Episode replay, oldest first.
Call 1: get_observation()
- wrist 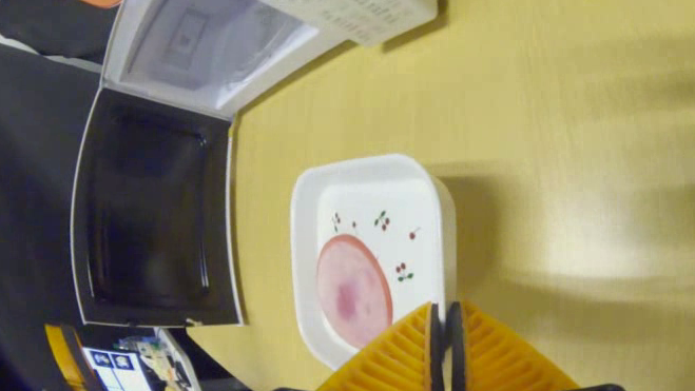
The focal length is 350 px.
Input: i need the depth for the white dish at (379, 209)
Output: 207 millimeters.
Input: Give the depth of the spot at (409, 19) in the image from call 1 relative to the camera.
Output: 239 millimeters.
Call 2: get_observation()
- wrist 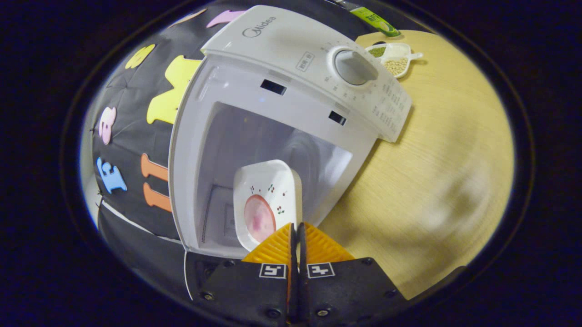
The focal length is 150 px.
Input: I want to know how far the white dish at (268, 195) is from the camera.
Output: 191 millimeters.
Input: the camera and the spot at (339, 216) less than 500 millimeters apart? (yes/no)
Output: Yes.
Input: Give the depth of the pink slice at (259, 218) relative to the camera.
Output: 203 millimeters.
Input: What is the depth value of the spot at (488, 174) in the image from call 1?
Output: 208 millimeters.
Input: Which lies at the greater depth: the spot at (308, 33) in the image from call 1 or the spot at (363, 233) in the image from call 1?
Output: The spot at (308, 33) in the image from call 1.
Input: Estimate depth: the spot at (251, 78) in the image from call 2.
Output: 100 millimeters.
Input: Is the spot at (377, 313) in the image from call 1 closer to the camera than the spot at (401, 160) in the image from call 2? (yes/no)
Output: No.
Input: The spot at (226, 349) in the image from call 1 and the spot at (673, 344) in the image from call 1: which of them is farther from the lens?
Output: The spot at (226, 349) in the image from call 1.
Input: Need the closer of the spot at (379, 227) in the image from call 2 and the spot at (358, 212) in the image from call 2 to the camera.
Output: The spot at (379, 227) in the image from call 2.
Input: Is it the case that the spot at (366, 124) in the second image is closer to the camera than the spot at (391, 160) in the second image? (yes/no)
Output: Yes.
